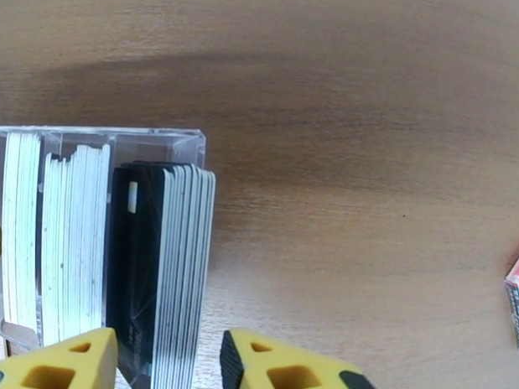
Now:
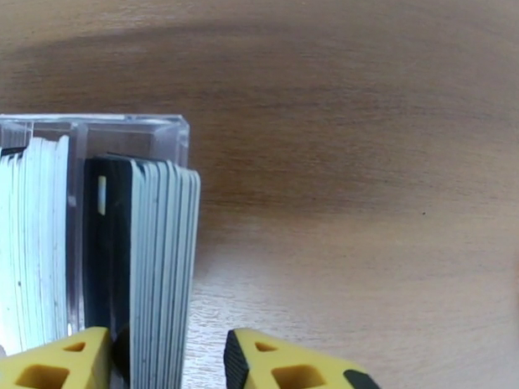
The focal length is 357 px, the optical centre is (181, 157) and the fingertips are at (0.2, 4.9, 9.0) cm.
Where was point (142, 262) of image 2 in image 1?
[170, 249]
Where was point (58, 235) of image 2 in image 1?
[98, 225]
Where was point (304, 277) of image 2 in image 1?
[299, 271]
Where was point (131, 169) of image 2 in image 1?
[162, 172]
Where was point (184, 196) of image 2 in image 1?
[203, 193]
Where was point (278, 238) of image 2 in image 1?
[275, 237]
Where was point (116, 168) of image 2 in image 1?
[148, 171]
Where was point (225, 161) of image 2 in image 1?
[230, 171]
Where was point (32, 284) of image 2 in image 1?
[73, 265]
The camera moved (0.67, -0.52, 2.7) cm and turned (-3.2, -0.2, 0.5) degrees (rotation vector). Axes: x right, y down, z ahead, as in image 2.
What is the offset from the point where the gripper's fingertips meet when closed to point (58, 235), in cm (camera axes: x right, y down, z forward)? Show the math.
In image 1: (98, 225)
Lens distortion: too large to triangulate
Estimated depth ≈ 10.3 cm
Right of the camera ≈ -3.8 cm
Down from the camera ≈ 2.4 cm
Offset = (right, down, depth) − fingertips = (-3.8, 2.4, 10.3) − (0.2, 4.9, 9.0) = (-4.0, -2.5, 1.3) cm
Between the fingers? no
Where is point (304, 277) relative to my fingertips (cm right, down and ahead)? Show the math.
In image 1: (299, 271)
Lens distortion: small
With the camera's turn undone = (299, 271) rotated by (3.2, 0.2, -0.5) degrees = (299, 248)
Disparity in y = 248 − 277 = -29 px
Pixels from centre = 248 − 157 = 91 px
Depth = (focal length × move down − pixels from centre × move ahead) / disparity = (357 × (-0.52) − 91 × 2.7) / (-29) = (-185.64 − 245.7) / (-29) = -431.34 / (-29) = 14.9 cm
Right of the camera ≈ 5.6 cm
Down from the camera ≈ 5.5 cm
Offset = (right, down, depth) − fingertips = (5.6, 5.5, 14.9) − (0.2, 4.9, 9.0) = (5.4, 0.6, 5.9) cm
Between the fingers? no
